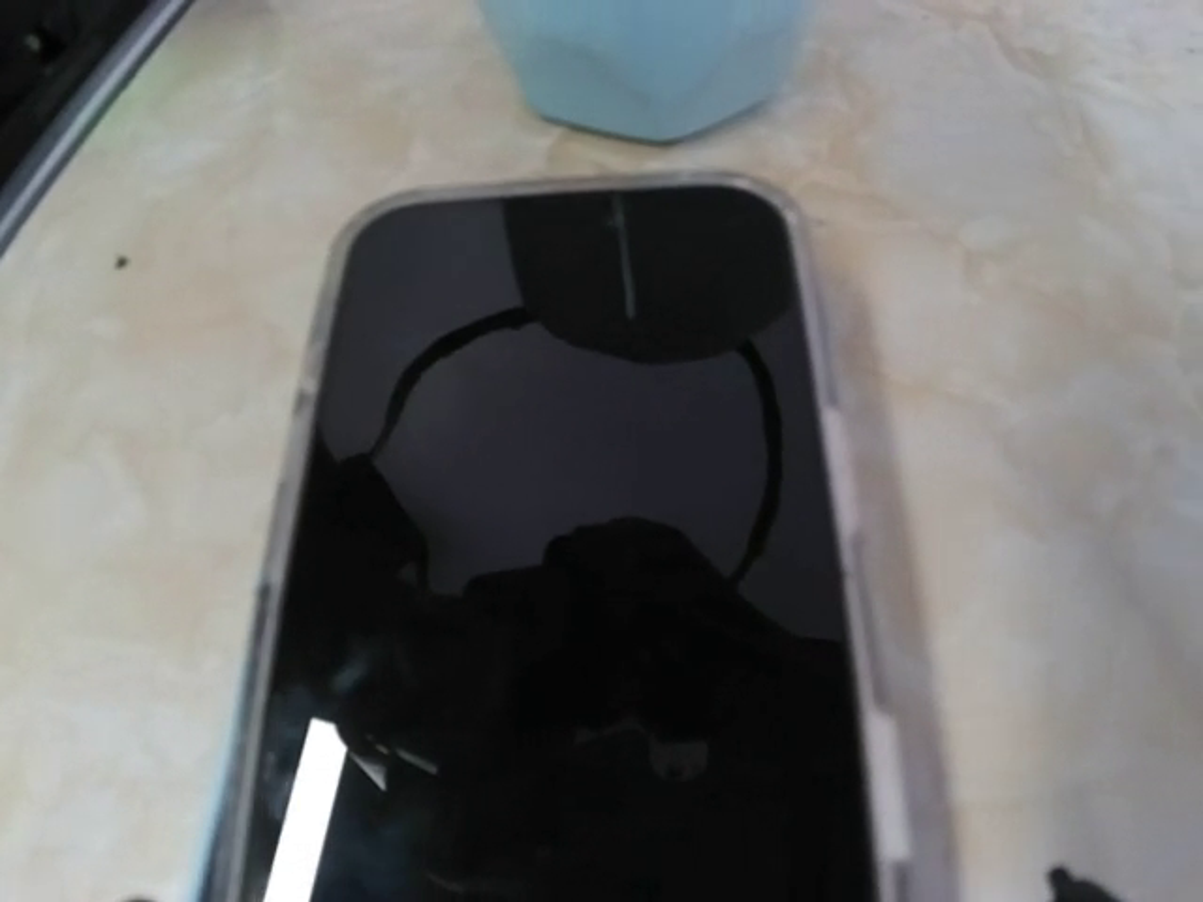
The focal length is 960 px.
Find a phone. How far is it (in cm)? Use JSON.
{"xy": [561, 666], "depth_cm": 10.8}
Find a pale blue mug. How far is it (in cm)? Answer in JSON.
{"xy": [649, 70], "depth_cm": 17.4}
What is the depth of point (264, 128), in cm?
20.9
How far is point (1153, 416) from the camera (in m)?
0.15
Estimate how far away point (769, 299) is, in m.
0.14
